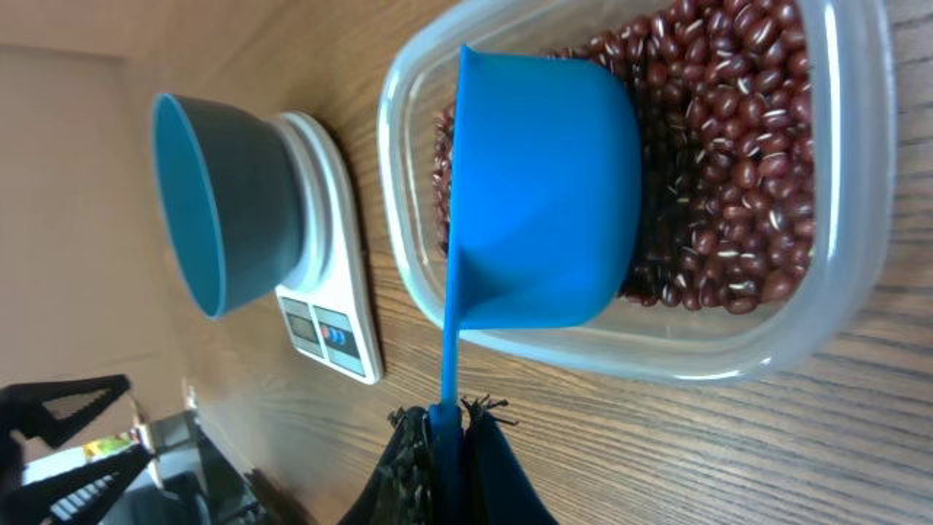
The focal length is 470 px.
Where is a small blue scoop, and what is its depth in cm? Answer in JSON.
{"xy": [545, 196], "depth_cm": 11.6}
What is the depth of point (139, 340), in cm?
101.5
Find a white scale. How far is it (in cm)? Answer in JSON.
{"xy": [322, 290], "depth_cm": 38.6}
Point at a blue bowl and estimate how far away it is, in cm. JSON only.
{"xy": [228, 190], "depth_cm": 29.2}
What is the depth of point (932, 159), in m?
0.130
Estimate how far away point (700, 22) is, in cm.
13.0
